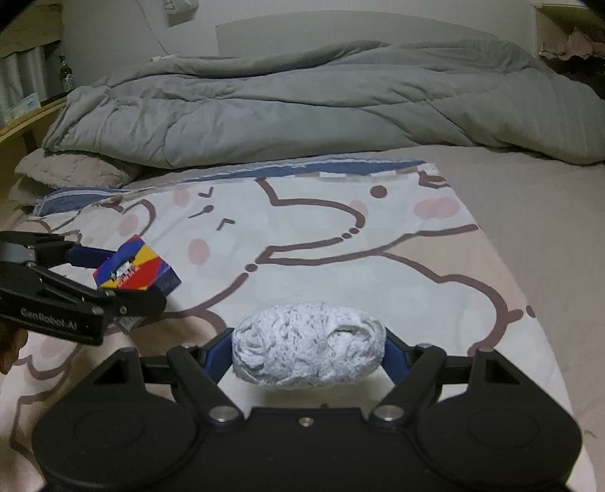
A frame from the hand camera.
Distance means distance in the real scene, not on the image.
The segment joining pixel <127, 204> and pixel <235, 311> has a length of 333 millimeters.
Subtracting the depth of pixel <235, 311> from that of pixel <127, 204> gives 162 millimeters.
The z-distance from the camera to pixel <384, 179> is 399 millimeters.
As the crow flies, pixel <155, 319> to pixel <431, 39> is 1055 millimeters.
